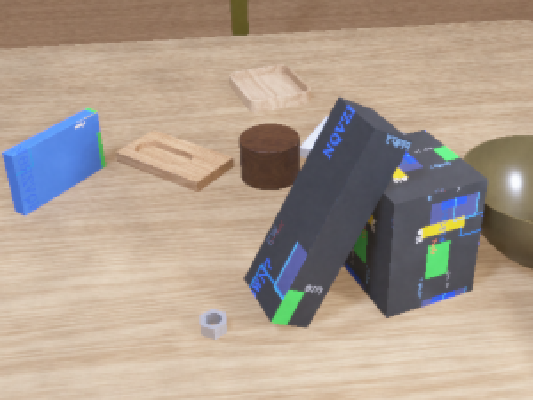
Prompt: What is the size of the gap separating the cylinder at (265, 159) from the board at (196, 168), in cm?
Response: 1 cm

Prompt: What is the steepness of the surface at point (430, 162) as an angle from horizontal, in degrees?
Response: 0°

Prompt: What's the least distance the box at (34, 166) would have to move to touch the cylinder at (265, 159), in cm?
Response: 14 cm

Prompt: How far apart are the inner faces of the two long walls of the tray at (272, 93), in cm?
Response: 7 cm

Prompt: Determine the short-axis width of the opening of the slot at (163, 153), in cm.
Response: 3 cm

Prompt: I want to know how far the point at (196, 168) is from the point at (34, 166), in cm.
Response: 15 cm

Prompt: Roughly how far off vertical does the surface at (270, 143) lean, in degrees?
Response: 89°

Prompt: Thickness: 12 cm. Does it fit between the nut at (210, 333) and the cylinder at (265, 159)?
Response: yep

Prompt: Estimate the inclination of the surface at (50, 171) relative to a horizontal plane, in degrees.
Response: 90°

